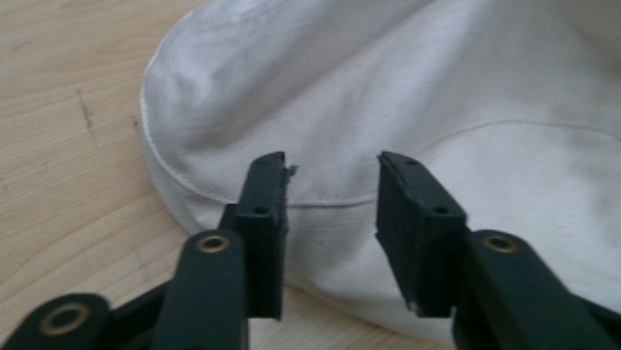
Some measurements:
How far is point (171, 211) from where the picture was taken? Point (171, 211) sits about 166 millimeters away.
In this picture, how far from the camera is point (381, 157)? Close to 102 millimeters.
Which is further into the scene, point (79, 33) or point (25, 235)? Point (79, 33).
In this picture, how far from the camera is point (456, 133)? It's roughly 185 millimeters from the lens.
